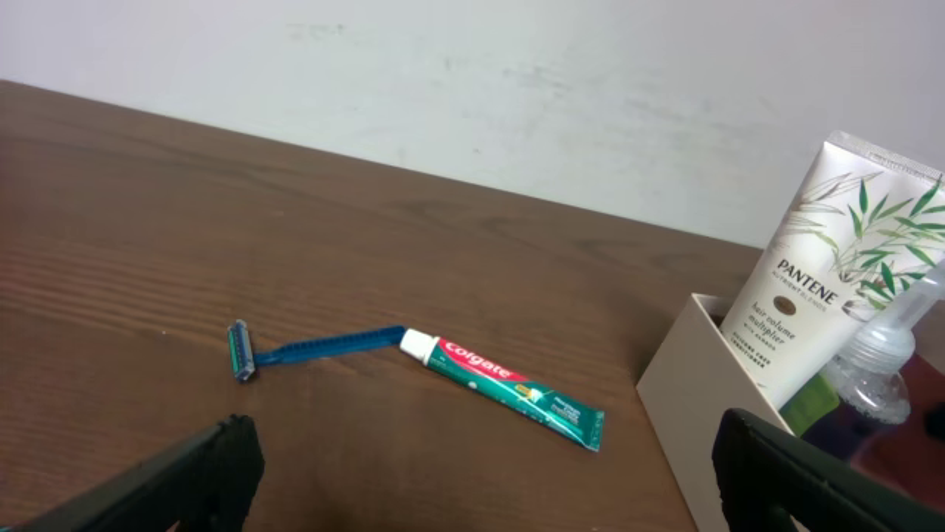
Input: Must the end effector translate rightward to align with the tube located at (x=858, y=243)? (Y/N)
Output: Y.
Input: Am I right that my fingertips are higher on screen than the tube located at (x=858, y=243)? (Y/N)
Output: N.
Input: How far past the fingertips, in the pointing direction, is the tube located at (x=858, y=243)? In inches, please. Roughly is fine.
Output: 6
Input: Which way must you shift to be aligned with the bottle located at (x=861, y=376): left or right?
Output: right
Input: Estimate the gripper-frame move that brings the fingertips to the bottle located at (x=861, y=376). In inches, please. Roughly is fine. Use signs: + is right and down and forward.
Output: (8, 4, 5)
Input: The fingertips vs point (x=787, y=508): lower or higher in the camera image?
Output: Higher.
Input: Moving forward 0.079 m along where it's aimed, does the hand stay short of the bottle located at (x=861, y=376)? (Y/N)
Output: Y.
